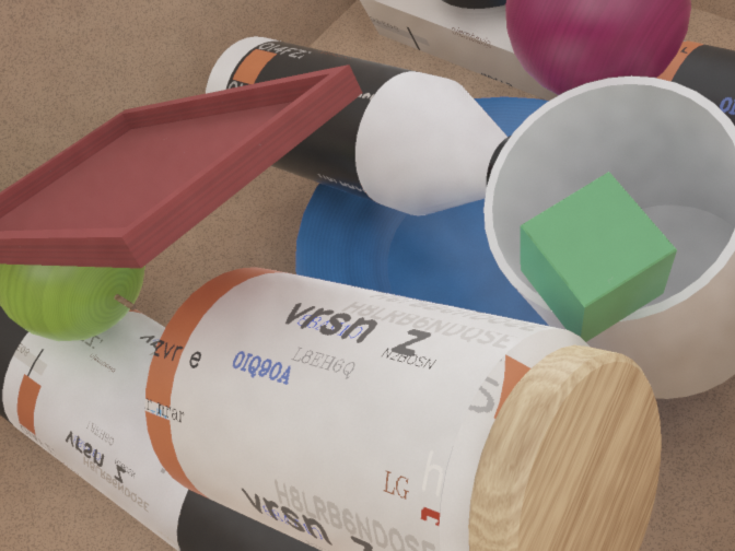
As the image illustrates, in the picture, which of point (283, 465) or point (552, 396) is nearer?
point (552, 396)

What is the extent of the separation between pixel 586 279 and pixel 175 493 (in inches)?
7.69

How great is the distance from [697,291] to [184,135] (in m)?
0.20

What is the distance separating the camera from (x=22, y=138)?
482 millimetres

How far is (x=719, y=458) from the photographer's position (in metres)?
0.44

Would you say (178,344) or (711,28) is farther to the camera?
(711,28)

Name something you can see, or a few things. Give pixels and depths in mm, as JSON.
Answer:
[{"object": "jar", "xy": [400, 421], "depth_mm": 261}, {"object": "mug", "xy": [686, 202], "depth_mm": 430}, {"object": "block", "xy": [595, 257], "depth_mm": 291}, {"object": "bottle", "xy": [383, 131], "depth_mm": 422}]

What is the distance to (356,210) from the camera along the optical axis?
50.1 centimetres

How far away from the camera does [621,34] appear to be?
0.34 m

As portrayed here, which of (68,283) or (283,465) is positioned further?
(68,283)

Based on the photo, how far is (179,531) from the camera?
39.7cm

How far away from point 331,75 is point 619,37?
0.10 meters

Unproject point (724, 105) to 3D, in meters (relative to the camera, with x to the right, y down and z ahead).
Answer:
(0.151, -0.072, 0.418)

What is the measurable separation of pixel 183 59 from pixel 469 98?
193mm

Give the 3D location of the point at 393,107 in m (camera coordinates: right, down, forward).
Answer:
(0.011, -0.072, 0.422)

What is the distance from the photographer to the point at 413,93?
422mm

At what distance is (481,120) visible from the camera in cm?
41.9

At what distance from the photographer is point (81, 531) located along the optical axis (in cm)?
46.3
